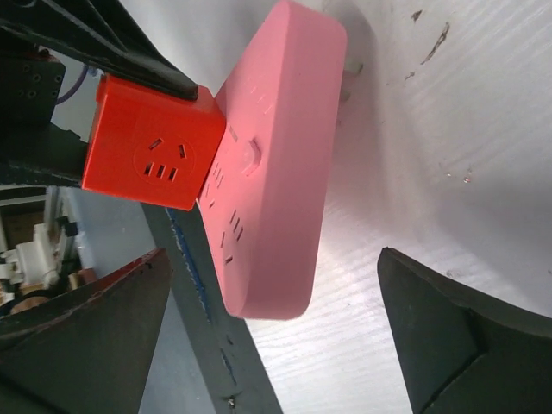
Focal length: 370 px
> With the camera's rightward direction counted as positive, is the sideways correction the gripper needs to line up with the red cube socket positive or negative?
negative
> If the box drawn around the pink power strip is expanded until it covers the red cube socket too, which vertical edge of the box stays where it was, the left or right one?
right
